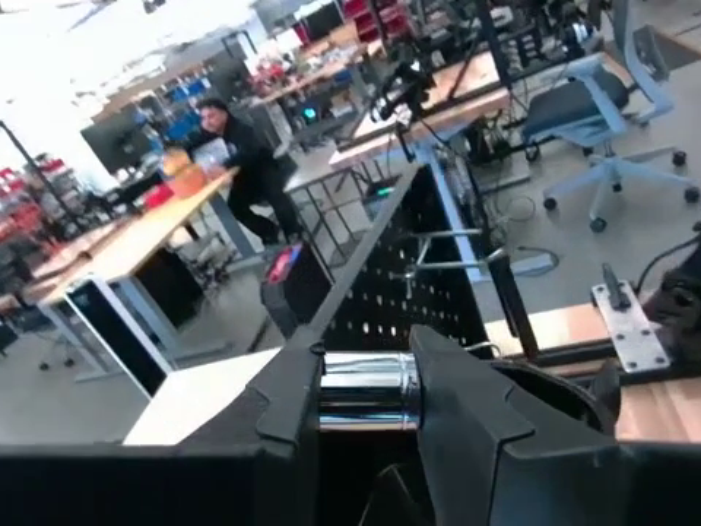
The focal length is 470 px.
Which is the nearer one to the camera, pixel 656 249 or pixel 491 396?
pixel 491 396

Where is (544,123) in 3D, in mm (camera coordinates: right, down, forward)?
(906, -656, 2260)

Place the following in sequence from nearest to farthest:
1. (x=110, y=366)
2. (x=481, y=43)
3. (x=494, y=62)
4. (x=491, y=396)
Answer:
(x=491, y=396)
(x=494, y=62)
(x=481, y=43)
(x=110, y=366)

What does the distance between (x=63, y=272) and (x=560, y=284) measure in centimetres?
290.4

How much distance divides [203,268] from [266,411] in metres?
4.072

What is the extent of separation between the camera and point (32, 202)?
3.746 m

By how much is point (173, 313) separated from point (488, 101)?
257.0 cm

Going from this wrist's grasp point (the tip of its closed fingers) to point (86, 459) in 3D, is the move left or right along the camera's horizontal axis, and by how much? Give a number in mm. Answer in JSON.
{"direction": "left", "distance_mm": 25}

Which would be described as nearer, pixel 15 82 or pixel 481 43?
pixel 481 43

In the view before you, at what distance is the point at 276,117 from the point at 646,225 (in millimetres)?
3466

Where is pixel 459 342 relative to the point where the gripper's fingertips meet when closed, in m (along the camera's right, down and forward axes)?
(0.085, 0.046, 0.290)

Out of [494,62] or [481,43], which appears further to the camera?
[481,43]

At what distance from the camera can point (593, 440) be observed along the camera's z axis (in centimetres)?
6.2

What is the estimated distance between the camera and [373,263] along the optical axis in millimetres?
272

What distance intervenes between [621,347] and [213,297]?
3371mm

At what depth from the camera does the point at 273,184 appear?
12.016 feet

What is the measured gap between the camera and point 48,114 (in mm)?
3934

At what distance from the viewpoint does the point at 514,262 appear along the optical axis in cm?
235.9

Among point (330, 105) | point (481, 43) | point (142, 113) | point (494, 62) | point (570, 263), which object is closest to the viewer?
point (494, 62)

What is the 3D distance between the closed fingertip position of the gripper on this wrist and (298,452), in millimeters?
51

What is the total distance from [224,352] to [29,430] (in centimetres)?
162.5

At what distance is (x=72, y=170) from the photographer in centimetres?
387.3

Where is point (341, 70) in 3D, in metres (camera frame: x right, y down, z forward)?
(-0.097, -1.839, 4.536)

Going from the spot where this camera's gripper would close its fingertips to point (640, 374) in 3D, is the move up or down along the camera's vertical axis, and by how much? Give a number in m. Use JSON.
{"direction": "down", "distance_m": 0.122}

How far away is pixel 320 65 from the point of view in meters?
4.782

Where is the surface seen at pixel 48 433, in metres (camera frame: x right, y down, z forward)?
(-2.011, 1.134, 3.031)

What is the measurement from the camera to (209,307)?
3.551 m
